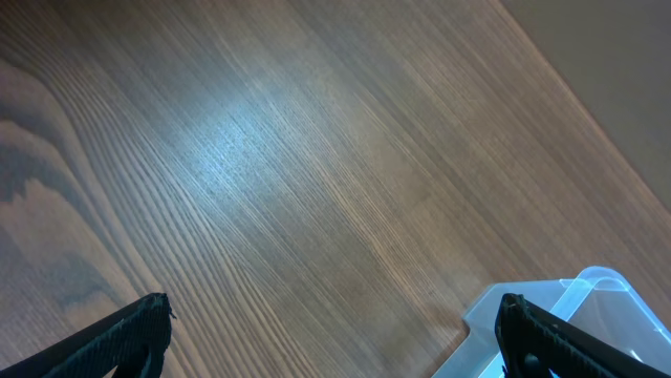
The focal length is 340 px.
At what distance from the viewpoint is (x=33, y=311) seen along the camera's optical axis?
305mm

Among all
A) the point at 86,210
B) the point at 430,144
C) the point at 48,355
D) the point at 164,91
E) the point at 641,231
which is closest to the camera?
the point at 48,355

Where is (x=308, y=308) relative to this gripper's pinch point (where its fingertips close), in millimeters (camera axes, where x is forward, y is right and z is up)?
(256, -28, -88)

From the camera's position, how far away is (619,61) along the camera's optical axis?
1.661 ft

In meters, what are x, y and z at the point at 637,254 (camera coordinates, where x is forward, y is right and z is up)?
(0.444, 0.398, -0.085)

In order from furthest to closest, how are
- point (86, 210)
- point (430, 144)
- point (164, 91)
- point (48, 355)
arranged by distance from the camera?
point (430, 144) > point (164, 91) > point (86, 210) > point (48, 355)

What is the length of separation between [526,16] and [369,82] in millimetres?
273

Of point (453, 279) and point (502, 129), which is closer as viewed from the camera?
point (453, 279)

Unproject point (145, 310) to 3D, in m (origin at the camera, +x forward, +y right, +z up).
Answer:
(0.083, -0.047, -0.030)

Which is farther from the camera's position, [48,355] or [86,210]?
[86,210]

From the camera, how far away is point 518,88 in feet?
1.51

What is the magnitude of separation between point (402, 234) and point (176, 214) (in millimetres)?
242

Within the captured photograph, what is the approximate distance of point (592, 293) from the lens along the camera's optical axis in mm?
298

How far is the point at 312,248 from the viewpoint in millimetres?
364

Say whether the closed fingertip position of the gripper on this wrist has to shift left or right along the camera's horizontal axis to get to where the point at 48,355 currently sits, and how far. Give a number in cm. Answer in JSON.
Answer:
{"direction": "left", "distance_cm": 5.1}

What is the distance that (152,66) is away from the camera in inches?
14.62

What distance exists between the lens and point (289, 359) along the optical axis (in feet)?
1.11

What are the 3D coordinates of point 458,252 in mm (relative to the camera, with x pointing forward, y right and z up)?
(395, 142, -73)

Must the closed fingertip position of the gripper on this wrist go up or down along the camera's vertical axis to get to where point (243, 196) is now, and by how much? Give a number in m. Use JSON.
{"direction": "up", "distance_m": 0.026}

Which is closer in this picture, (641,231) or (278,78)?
(278,78)

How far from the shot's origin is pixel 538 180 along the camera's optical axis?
43.8 centimetres

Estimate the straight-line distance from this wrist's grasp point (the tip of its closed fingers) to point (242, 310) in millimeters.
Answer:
274

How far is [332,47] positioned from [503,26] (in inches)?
10.05

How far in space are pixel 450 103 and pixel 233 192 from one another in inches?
11.38

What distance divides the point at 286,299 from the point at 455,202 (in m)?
0.23

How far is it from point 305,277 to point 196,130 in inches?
7.70

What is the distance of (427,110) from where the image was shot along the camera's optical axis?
0.43 m
